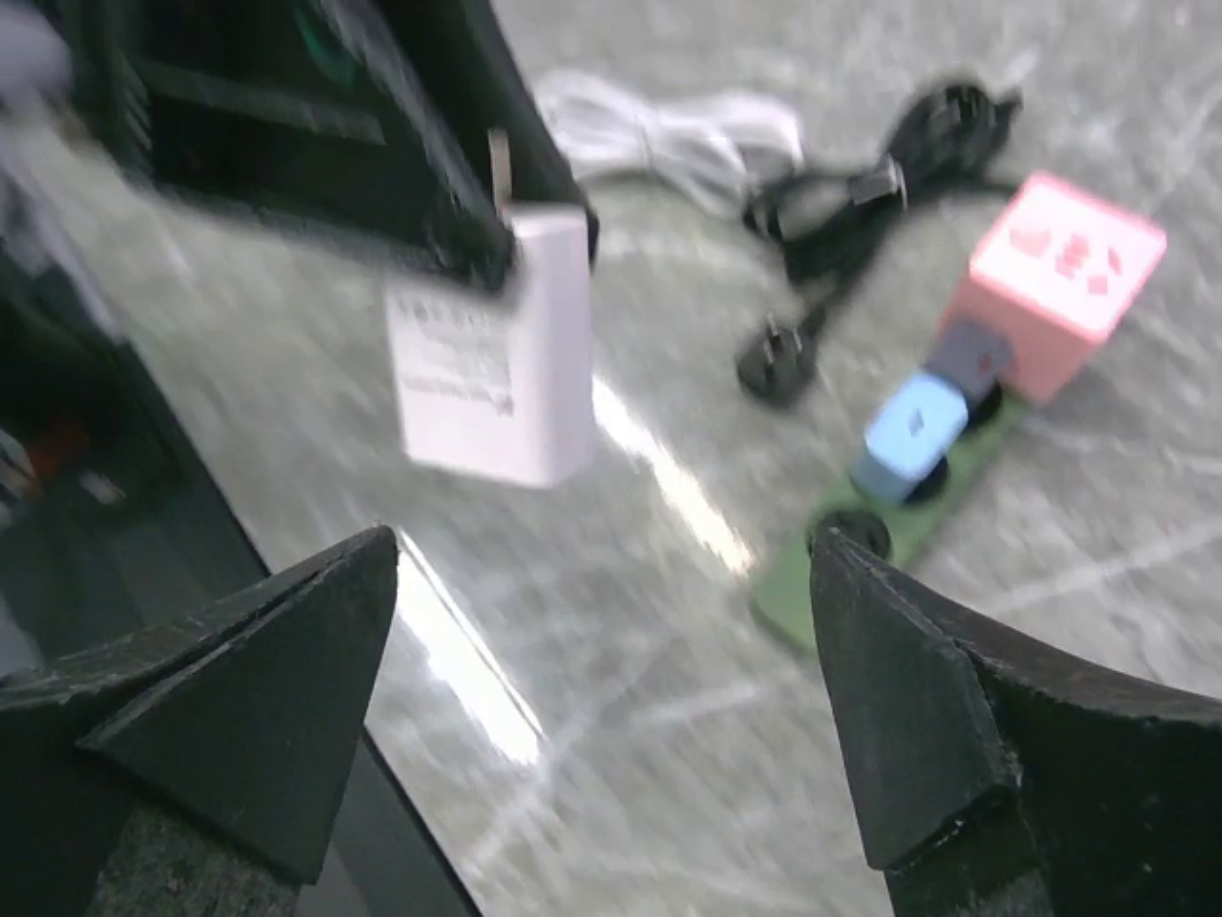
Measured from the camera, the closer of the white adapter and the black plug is the white adapter.
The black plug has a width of 3.5 cm.
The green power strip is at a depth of 33.2 cm.
